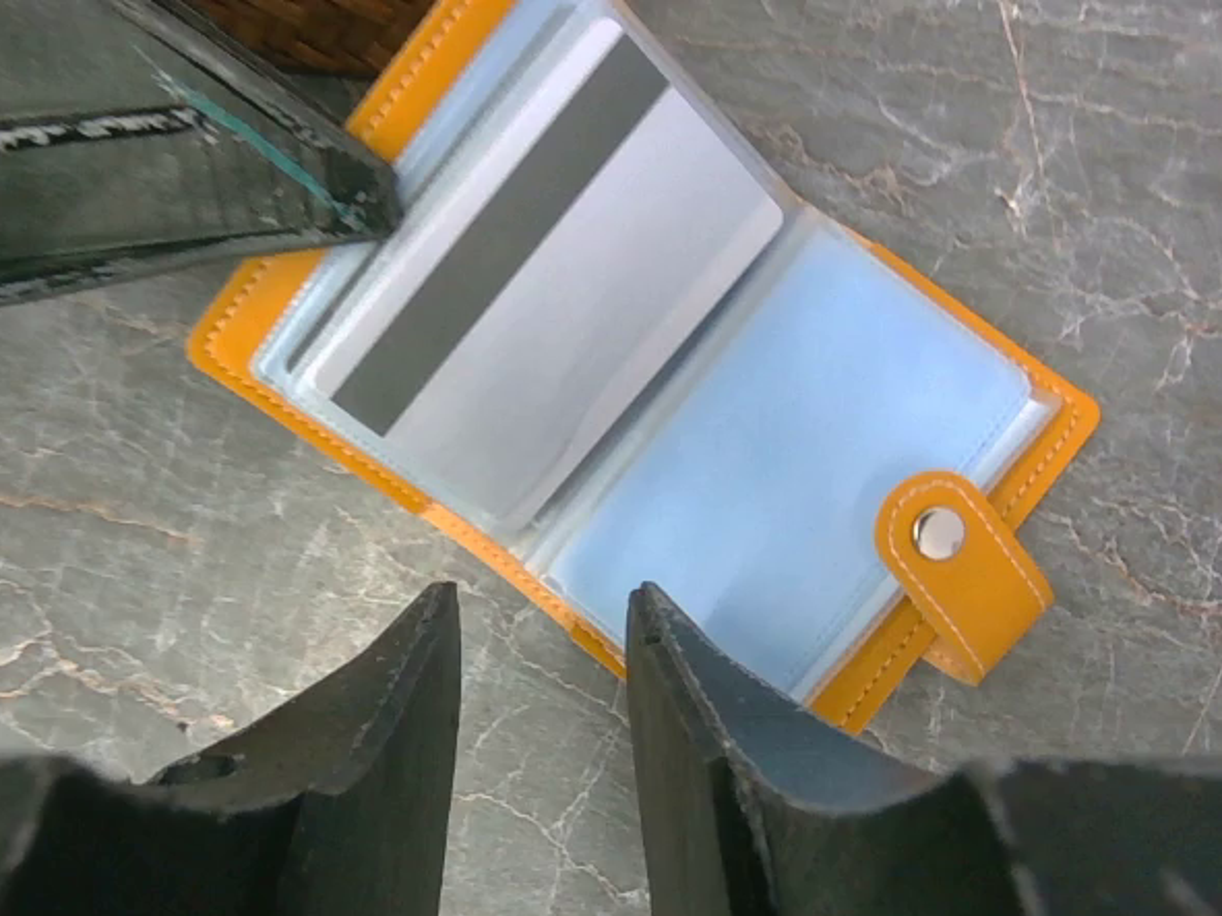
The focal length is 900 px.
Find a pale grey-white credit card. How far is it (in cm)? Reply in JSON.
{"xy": [559, 267], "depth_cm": 16.6}
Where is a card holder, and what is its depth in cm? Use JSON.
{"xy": [650, 381], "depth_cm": 18.5}
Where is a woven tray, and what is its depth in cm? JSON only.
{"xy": [346, 46], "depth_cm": 21.6}
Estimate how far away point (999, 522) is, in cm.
15.9
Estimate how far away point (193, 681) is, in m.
0.208
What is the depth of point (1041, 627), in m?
0.179
